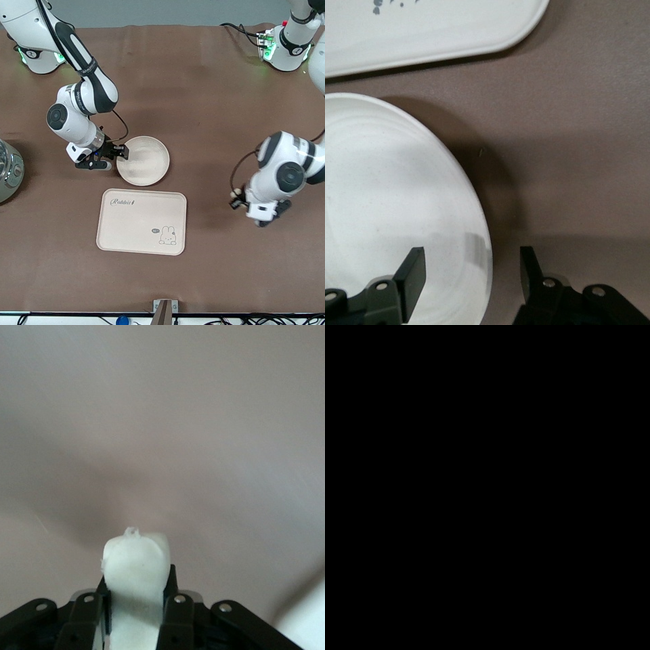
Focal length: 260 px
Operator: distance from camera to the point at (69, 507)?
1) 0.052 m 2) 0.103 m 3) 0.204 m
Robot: 3
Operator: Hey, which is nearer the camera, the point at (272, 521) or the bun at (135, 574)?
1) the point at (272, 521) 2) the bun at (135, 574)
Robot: 2
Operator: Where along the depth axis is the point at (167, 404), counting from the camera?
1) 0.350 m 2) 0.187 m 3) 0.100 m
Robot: 2
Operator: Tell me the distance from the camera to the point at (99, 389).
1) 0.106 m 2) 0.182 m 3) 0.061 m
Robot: 2
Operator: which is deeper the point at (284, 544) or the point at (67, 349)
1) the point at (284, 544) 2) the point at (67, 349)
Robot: 1
